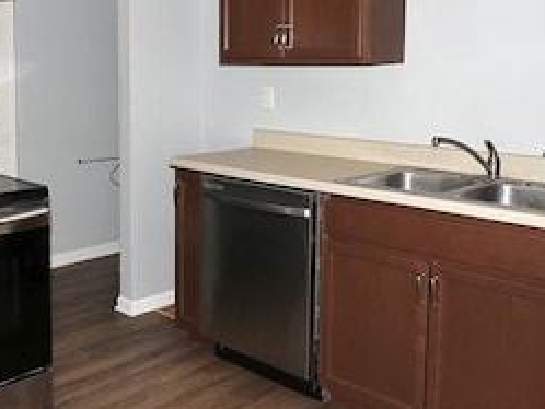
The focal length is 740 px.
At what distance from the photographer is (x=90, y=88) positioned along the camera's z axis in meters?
4.91

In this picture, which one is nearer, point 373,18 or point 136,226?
point 373,18

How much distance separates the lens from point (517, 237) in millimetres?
2457

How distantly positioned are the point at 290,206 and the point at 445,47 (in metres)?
0.96

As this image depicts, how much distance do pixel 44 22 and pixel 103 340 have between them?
2107 mm

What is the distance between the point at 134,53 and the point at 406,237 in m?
1.89

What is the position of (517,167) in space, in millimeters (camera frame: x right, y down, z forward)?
(966, -153, 3036)

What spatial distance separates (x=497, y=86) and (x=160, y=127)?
1.84m

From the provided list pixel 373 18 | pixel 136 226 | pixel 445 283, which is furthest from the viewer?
pixel 136 226

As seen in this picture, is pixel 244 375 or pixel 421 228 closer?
pixel 421 228

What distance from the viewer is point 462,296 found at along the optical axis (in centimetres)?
263

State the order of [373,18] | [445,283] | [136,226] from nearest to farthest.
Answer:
[445,283] < [373,18] < [136,226]

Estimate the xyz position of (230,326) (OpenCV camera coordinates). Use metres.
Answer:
(-0.20, 0.56, 3.44)

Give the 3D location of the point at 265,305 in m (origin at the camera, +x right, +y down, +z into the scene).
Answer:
(-0.04, 0.43, 3.26)

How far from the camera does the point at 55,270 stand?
4.91 metres

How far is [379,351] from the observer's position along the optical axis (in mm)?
2909

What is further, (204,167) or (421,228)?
(204,167)

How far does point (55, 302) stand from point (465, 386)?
98.9 inches

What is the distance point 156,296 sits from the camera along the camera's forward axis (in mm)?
4240

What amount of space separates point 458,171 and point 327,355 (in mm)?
950

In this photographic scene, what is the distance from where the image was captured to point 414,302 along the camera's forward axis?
2767mm

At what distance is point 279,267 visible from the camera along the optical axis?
3173mm

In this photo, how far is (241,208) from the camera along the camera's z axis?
3.28 m
